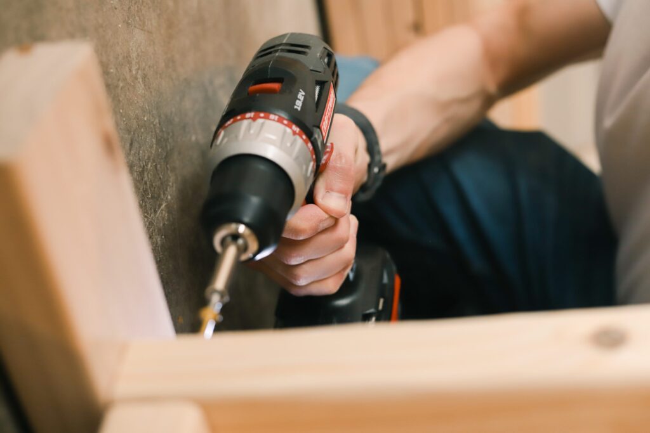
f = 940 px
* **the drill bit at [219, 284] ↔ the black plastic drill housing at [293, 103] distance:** 151 millimetres.
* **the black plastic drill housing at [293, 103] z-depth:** 578 millimetres.
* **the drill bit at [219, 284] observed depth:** 474 millimetres.
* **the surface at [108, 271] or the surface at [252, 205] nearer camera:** The surface at [108, 271].
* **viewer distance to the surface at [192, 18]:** 672 millimetres.
